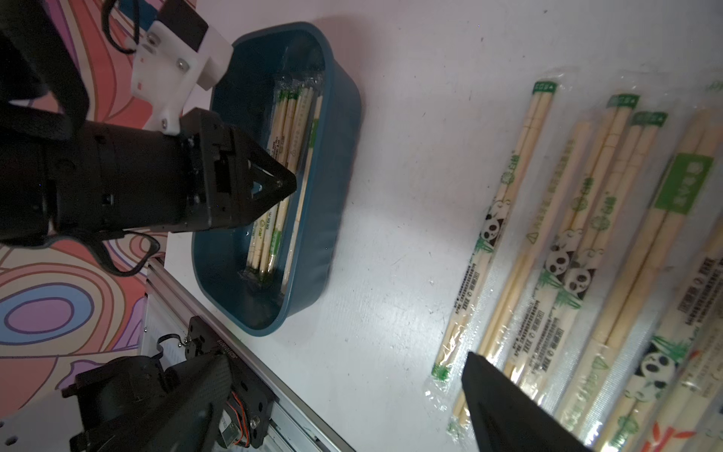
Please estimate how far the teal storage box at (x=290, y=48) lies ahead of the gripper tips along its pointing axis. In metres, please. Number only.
0.214
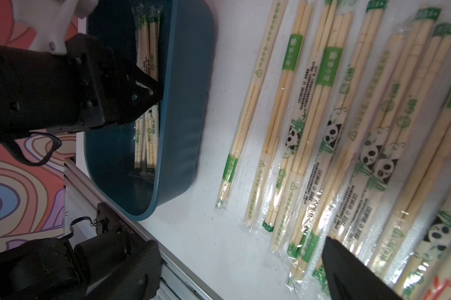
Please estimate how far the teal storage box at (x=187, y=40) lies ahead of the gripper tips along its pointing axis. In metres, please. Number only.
0.122
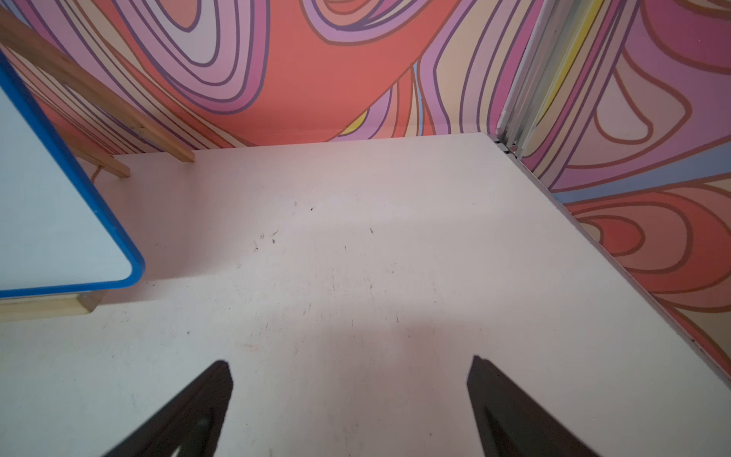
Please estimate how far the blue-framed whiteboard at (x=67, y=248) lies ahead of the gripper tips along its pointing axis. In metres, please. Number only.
0.068
